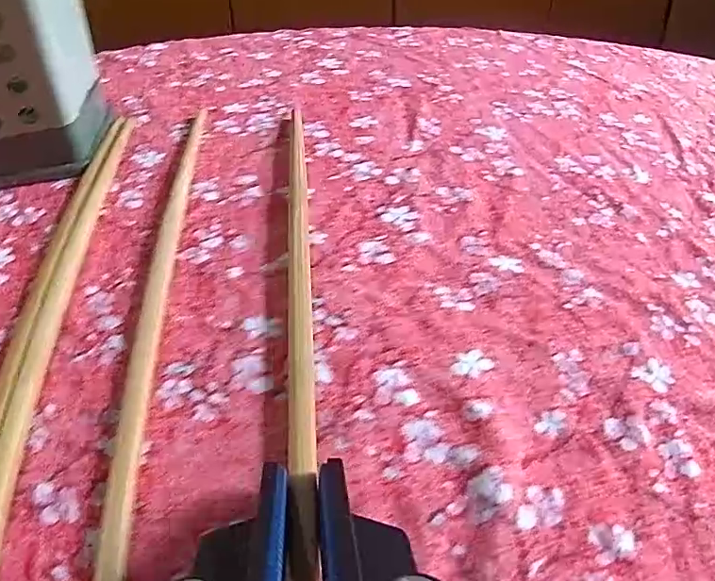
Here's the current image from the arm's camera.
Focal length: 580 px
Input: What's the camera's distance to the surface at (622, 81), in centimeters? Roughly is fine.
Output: 30 cm.
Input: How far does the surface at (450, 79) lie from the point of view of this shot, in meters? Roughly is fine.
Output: 0.28 m.
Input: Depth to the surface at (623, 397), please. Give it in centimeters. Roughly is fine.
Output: 15 cm.
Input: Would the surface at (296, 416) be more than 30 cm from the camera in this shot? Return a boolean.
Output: False
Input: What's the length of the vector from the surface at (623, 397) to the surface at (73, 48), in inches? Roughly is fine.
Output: 9 in.
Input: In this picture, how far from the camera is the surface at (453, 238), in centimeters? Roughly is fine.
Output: 20 cm.
